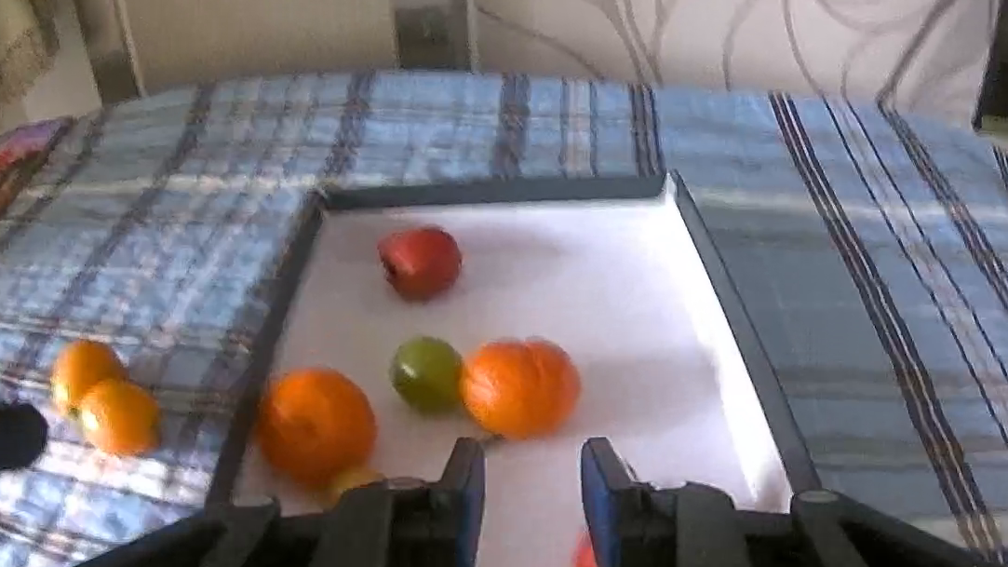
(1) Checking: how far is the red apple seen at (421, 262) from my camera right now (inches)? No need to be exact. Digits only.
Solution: 12
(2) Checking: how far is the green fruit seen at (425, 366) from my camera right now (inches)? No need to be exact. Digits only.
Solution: 10
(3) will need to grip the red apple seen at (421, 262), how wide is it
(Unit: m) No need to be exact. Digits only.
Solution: 0.03
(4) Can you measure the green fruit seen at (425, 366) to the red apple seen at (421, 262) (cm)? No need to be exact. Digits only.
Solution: 6
